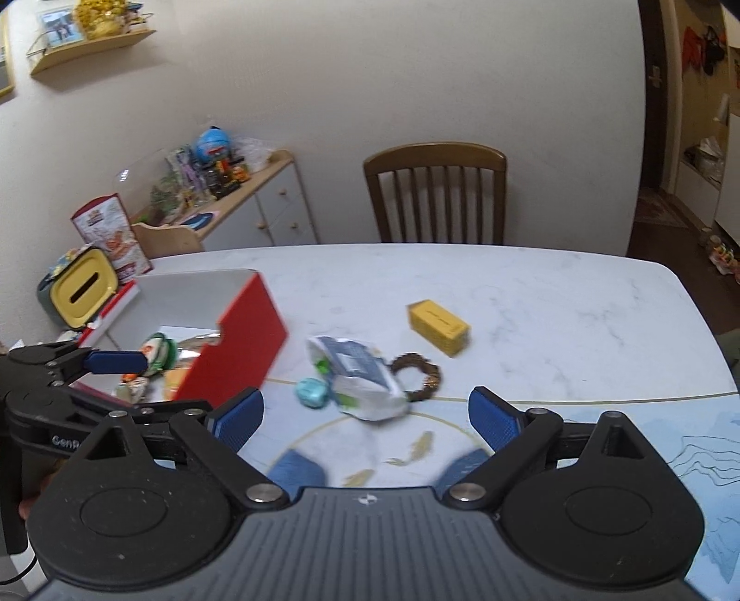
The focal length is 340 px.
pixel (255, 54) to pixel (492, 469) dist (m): 1.34
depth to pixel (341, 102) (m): 1.01
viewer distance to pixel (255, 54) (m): 0.93
